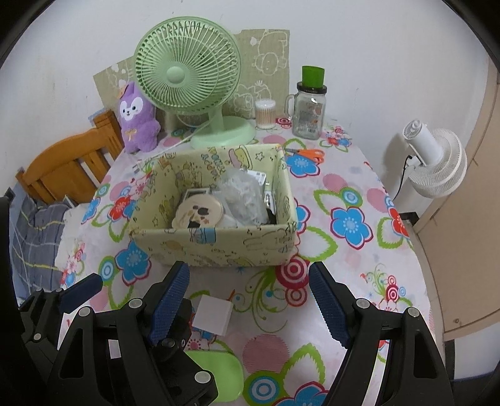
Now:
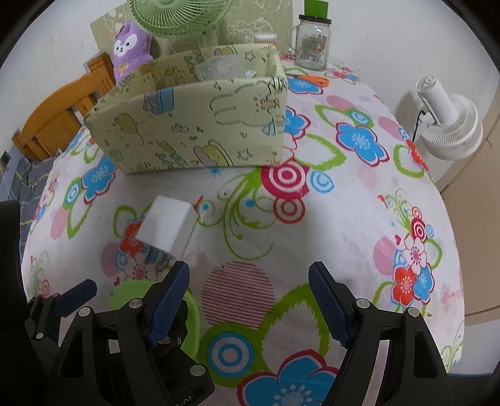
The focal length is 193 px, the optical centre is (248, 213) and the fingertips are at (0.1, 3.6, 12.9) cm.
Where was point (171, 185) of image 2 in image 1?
[207, 279]
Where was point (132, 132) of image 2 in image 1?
[177, 249]
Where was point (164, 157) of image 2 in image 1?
[201, 261]
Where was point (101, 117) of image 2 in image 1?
[148, 238]
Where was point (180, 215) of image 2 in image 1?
[225, 312]
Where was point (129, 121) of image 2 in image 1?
[176, 245]
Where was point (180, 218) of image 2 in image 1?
[225, 314]
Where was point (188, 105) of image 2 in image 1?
[227, 241]
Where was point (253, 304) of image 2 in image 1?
[276, 359]
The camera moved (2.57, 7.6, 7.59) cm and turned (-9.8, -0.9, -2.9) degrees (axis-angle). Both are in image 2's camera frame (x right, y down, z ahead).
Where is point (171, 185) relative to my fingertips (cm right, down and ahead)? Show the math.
Match in image 1: (207, 279)
Lens distortion: too large to triangulate
Depth ~ 19.6 cm
Right of the camera ~ -8.4 cm
Down from the camera ~ -3.1 cm
Offset = (right, down, depth) - fingertips = (-8.4, -3.1, 19.6) - (0.1, 3.6, 12.9) = (-8.5, -6.7, 6.7) cm
Would closing now pinch that exact spot? no
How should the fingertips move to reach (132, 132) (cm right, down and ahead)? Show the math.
Match in image 1: (177, 249)
Lens distortion: too large to triangulate
Depth ~ 14.4 cm
Right of the camera ~ -10.9 cm
Down from the camera ~ -7.6 cm
Offset = (right, down, depth) - fingertips = (-10.9, -7.6, 14.4) - (0.1, 3.6, 12.9) = (-11.0, -11.2, 1.5) cm
Would closing now pinch that exact spot? no
